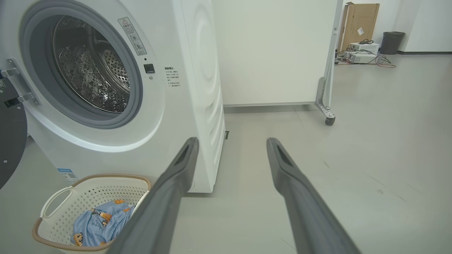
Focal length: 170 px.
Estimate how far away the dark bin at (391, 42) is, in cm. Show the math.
Actual span ≈ 21.9 cm
Edges: (382, 41), (399, 44)
Span in the image = √((399 − 382)² + (44 − 41)²) = 17 px
Depth = focal length × actual span / span in the image = 170 × 21.9 / 17 = 219.0 cm
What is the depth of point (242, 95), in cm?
111.4
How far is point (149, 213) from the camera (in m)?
0.062
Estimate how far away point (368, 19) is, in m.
2.379
